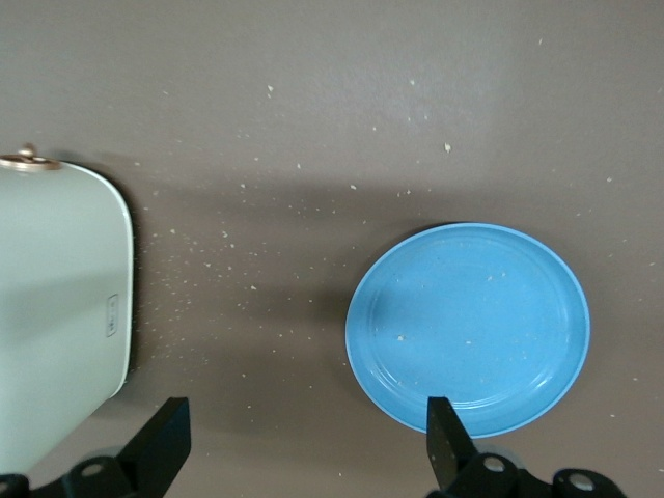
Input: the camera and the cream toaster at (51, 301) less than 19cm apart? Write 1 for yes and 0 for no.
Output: 0
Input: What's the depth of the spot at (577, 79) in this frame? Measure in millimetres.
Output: 299mm
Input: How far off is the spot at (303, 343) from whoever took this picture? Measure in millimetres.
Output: 380mm
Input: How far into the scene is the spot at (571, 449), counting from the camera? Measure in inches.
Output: 15.1in
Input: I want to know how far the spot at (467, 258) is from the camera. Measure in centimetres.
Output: 33.2cm
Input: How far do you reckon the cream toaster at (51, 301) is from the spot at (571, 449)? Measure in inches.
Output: 18.2in
